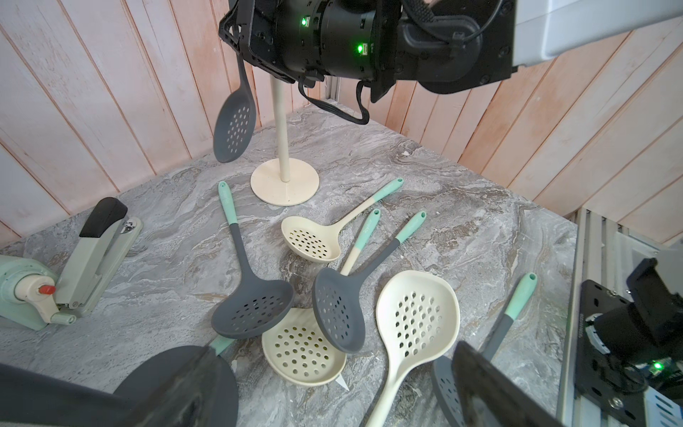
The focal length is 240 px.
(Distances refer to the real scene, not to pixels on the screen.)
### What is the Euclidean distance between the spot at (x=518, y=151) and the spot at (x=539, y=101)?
0.104 meters

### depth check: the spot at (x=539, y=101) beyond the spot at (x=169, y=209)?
yes

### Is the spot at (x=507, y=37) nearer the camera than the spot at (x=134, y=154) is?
yes

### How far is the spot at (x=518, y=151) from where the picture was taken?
0.567 meters

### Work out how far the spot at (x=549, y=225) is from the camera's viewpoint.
0.498 meters

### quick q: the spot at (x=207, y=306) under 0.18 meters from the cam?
no

